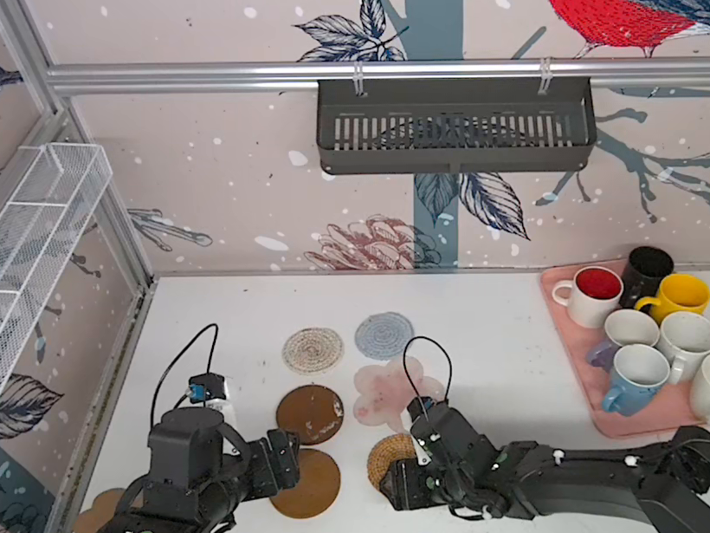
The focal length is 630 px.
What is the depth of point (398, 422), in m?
1.018
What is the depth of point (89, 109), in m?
1.011
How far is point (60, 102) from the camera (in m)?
0.963
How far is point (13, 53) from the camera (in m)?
0.897
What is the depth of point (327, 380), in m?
1.073
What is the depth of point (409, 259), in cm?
126.1
